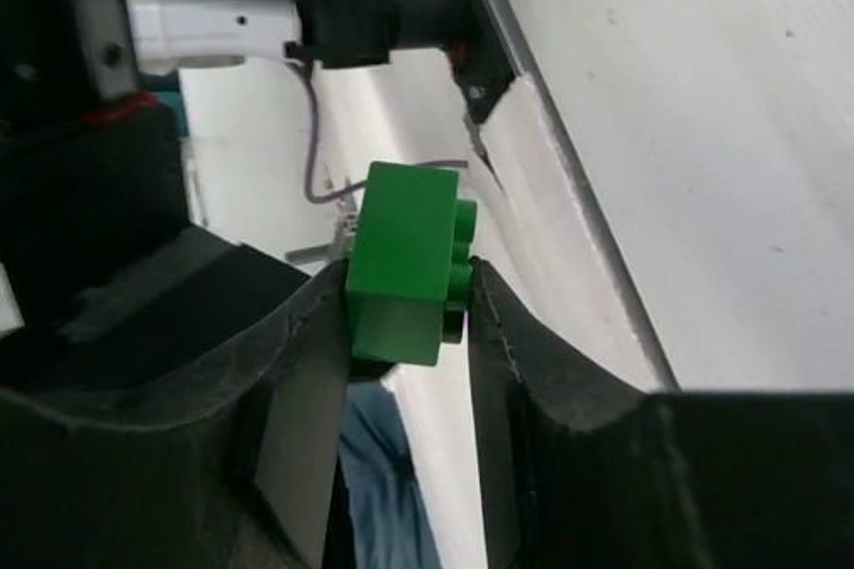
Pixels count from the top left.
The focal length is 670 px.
Q: What would you say the width of the green lego is? Report lengths in mm. Roughly is fine.
A: 24 millimetres
Q: What's the overall length of the green lego? Report lengths in mm. Roughly is fine.
A: 42 millimetres
Q: How much distance separates the camera from the green lego? Report lengths in mm. Roughly is fine.
A: 130 millimetres
